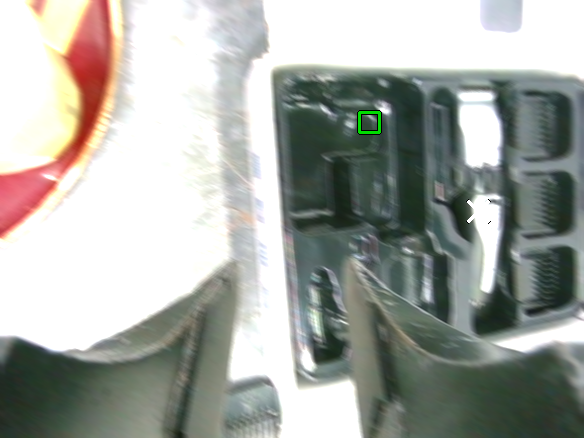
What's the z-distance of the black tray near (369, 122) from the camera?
about 11.1 inches
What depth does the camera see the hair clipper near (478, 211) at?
about 11.1 inches
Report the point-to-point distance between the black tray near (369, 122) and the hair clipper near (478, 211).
about 4.1 inches
